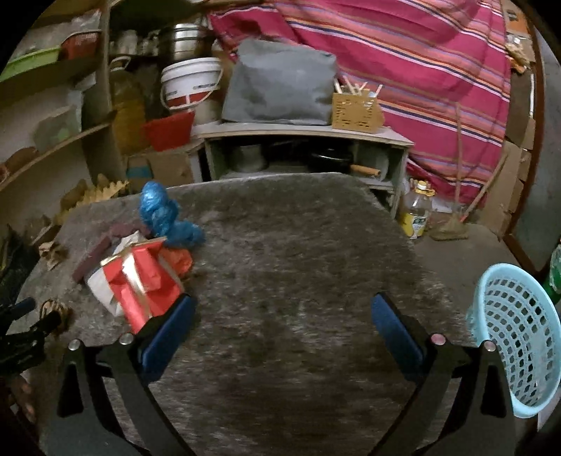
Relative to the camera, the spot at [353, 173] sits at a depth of 0.78 m.
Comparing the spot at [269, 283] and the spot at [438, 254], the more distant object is the spot at [438, 254].
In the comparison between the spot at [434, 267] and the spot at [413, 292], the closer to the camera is the spot at [413, 292].
